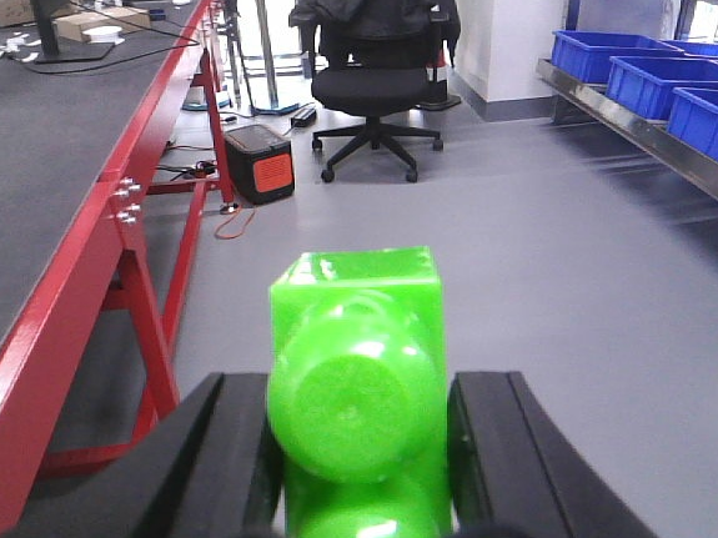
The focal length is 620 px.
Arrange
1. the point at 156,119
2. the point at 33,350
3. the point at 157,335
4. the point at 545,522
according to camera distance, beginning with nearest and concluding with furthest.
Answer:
the point at 545,522, the point at 33,350, the point at 157,335, the point at 156,119

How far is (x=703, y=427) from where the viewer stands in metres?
1.514

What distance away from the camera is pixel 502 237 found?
89.12 inches

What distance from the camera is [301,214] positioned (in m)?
2.492

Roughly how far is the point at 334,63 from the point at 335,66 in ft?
0.058

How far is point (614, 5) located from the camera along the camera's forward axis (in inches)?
113.84

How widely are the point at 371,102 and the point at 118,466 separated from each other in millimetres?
2451

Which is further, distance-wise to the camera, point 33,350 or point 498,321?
point 498,321

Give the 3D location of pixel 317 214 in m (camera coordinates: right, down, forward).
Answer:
(-0.169, -0.224, 2.484)

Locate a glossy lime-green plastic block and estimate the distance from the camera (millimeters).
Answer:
(357, 341), 93 millimeters

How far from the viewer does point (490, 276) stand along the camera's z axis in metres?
2.070

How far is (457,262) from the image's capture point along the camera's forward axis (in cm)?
214.5

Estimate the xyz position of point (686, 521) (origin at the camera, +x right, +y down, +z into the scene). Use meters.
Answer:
(0.677, 0.521, 1.318)

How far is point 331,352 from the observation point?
9.2cm

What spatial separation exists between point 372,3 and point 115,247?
2.076 m

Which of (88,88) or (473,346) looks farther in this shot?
(473,346)

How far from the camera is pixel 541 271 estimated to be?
81.74 inches

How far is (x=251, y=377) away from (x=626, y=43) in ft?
10.239
